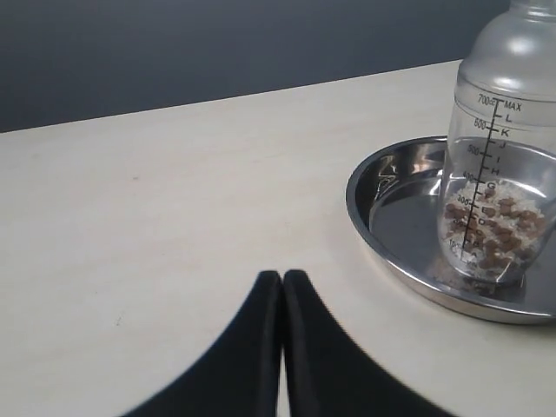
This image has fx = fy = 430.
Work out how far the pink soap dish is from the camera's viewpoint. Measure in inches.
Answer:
can't see any pink soap dish
Work out how far the steel dish at (394, 187) is from the camera's viewpoint. Measure in inches.
Answer:
17.3
Depth reading at the shaker bottle (inches)?
Answer:
10.8
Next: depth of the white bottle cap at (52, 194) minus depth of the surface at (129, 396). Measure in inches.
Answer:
white bottle cap not visible
